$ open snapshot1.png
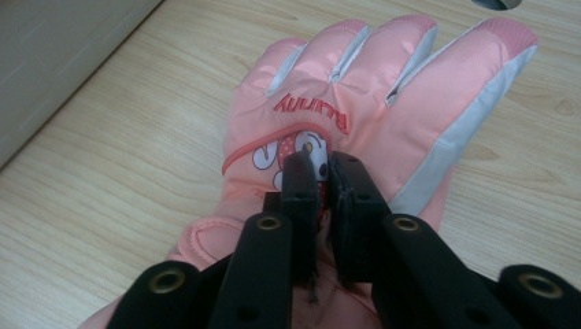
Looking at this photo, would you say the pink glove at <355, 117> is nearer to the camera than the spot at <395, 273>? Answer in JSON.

{"answer": false}

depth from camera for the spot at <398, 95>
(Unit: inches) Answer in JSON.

{"answer_in": 4.8}

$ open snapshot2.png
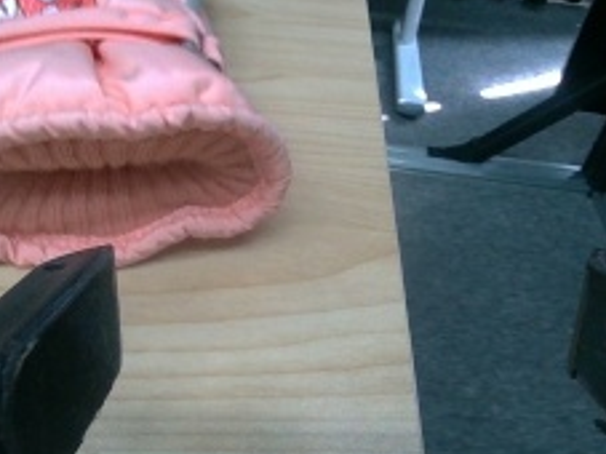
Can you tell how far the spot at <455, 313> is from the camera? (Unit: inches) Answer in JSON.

{"answer_in": 38.4}

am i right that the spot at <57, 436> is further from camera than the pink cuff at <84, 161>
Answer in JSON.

{"answer": false}

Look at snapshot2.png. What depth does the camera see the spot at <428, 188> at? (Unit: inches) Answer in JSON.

{"answer_in": 48.0}

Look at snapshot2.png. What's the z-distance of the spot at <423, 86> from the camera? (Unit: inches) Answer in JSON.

{"answer_in": 57.8}

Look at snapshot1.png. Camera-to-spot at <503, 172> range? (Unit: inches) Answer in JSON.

{"answer_in": 7.2}

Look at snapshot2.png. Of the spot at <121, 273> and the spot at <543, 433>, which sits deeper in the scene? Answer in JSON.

{"answer": "spot at <543, 433>"}

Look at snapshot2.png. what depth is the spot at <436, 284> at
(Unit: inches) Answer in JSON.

{"answer_in": 40.1}

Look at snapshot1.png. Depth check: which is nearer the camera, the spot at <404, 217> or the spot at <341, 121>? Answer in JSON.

{"answer": "spot at <404, 217>"}

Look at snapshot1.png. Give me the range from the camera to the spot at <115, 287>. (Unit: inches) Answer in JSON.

{"answer_in": 6.0}

